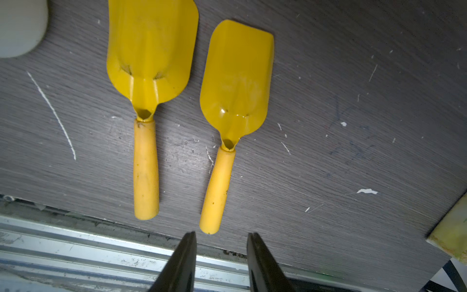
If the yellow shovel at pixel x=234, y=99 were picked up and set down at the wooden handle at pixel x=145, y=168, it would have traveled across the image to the left.
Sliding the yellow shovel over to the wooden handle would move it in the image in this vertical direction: down.
